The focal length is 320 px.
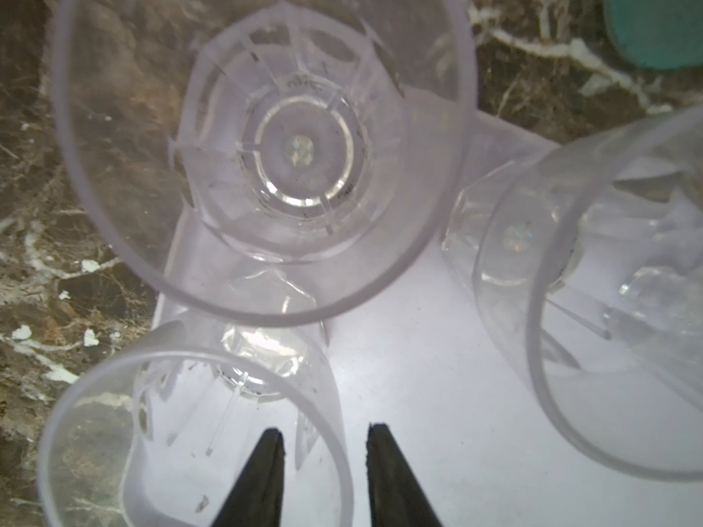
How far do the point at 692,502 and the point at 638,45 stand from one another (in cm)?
23.7

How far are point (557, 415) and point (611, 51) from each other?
154mm

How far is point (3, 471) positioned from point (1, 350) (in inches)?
3.16

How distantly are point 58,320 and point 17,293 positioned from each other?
0.025m

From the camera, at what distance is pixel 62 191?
0.491 ft

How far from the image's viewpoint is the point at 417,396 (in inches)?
7.10

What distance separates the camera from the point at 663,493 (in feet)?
0.662

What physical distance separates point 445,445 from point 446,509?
0.140ft

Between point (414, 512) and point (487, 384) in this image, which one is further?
point (487, 384)

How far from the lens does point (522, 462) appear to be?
0.634 feet

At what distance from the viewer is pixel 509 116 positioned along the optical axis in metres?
0.154

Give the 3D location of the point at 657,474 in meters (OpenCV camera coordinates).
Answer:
(0.075, 0.049, 0.086)

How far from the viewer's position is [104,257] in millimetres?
158

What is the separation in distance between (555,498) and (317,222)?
206mm

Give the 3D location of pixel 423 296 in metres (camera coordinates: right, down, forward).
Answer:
(0.036, 0.016, 0.168)

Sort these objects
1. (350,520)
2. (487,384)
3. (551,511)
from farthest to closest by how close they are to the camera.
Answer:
(551,511), (487,384), (350,520)

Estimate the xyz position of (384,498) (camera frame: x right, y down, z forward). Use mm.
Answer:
(7, 48, 71)

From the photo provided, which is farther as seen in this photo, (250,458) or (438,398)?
(438,398)

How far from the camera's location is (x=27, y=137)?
0.143 meters

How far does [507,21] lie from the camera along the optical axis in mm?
145

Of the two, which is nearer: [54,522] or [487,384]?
[54,522]

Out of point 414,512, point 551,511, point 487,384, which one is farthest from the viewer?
point 551,511

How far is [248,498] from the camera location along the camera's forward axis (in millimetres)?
66
